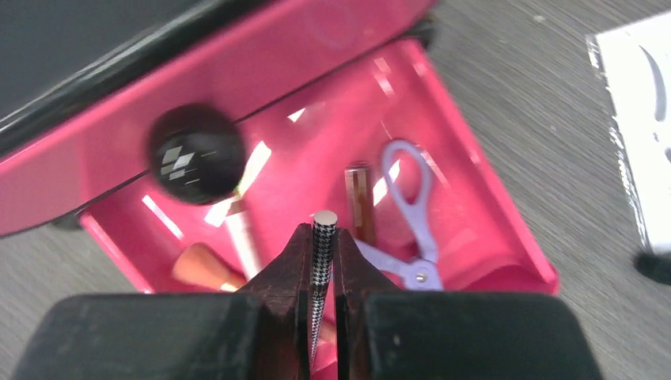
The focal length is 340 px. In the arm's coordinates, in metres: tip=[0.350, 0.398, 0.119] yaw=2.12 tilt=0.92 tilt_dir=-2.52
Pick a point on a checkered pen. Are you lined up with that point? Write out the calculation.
Checkered pen: pixel (320, 225)
Where the gripper would land if lowered vertically: (339, 224)
Offset right in the image ≈ 0.001 m
Offset up in the image ≈ 0.005 m
Image right, in the arm's axes = (cos(yaw), sin(yaw)) = (cos(2.12), sin(2.12)) = (-0.522, 0.853)
Image up, in the arm's axes = (-sin(yaw), cos(yaw)) = (-0.853, -0.522)
Move = offset right * image right + offset up * image up = 0.001 * (-0.522, 0.853) + 0.005 * (-0.853, -0.522) = (-0.005, -0.002) m
New position = tip + move = (0.350, 0.398) + (-0.005, -0.002) = (0.345, 0.396) m
Length of the move = sqrt((-0.005)^2 + (-0.002)^2) = 0.005 m
Lined up (within 0.02 m)? 0.005 < 0.02, so yes
